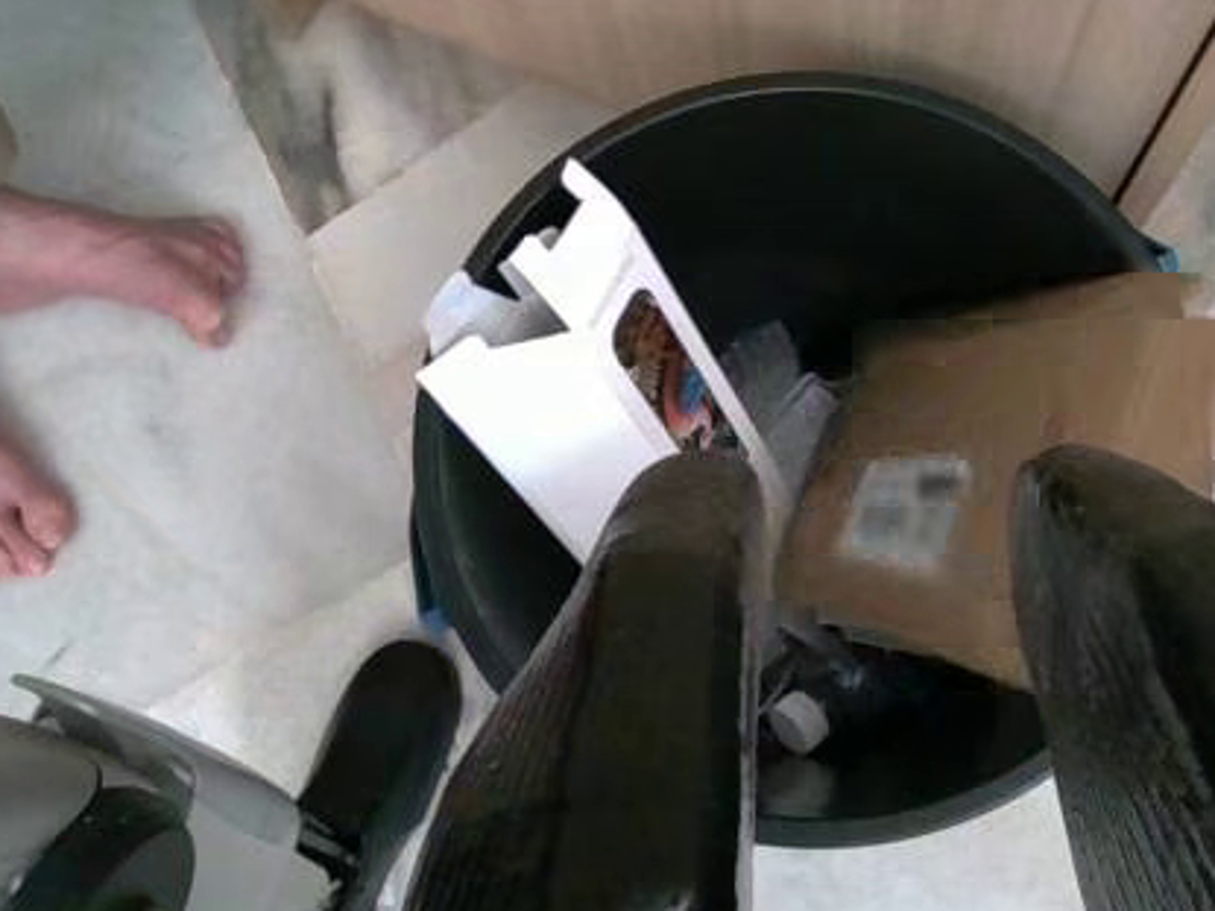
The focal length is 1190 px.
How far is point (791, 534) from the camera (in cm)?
62.5
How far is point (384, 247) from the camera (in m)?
0.794
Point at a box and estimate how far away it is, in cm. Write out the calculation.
Position in the image: (993, 455)
Opposite edges: (951, 662), (1069, 288)
Size in pixels = sqrt((1069 - 951)**2 + (662 - 288)**2) = 392 px
Physical size ~ 16.1 cm
Depth = focal length * physical size / size in pixels = 1190 * 16.1 / 392 = 48.9 cm
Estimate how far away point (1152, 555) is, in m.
0.074
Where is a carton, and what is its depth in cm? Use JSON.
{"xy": [563, 370], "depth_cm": 48.1}
